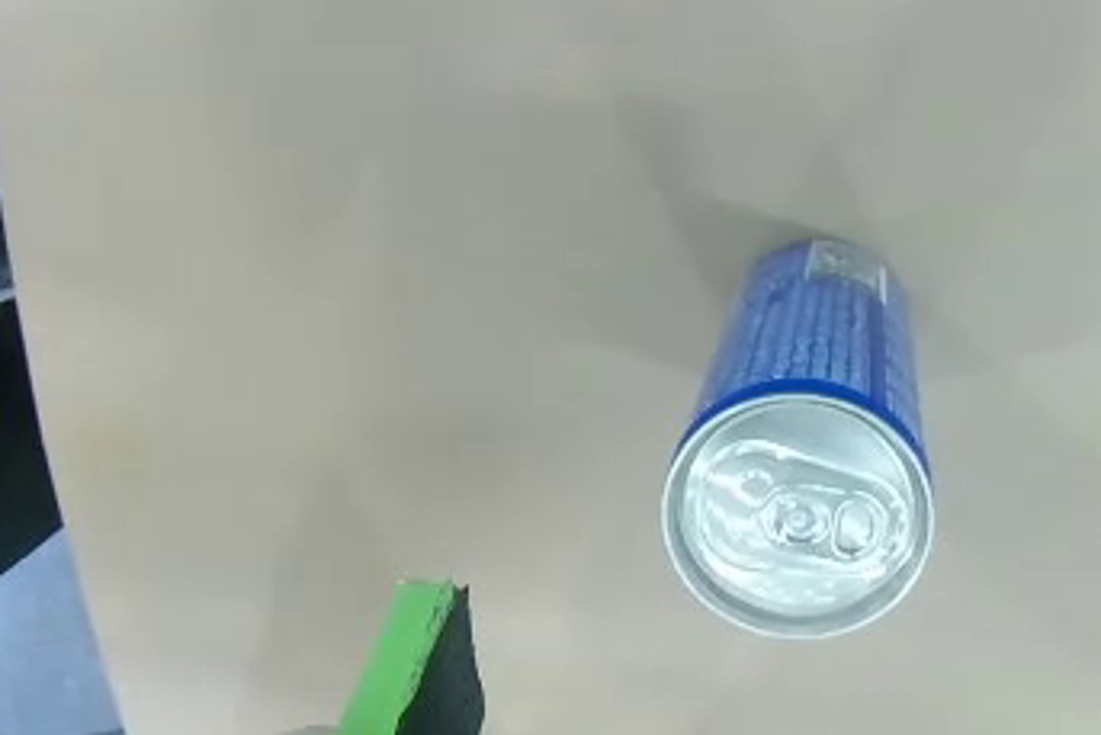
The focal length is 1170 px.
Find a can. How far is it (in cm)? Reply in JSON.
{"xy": [797, 521], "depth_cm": 21.7}
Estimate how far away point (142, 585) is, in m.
0.399
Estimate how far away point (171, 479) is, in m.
0.385
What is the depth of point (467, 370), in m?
0.359
